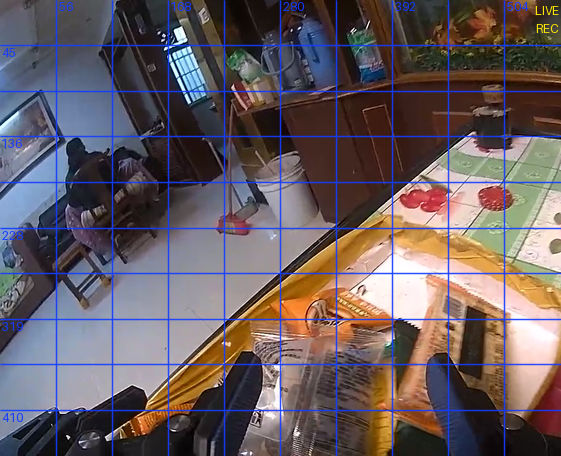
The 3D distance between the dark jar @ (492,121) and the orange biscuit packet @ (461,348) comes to 38.8 centimeters.
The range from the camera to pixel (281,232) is 204.5 centimeters.
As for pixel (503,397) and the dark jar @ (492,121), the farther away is the dark jar @ (492,121).
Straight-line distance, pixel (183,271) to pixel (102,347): 78.0 centimeters.
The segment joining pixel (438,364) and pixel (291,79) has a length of 163.3 centimeters.
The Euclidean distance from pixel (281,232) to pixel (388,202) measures 169.5 centimeters.
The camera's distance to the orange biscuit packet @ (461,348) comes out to 14.4 centimeters.
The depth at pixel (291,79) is 152.2 centimeters.
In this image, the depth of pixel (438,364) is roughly 9.1 centimeters.
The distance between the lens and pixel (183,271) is 219.5 centimeters.
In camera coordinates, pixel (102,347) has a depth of 186.9 centimeters.
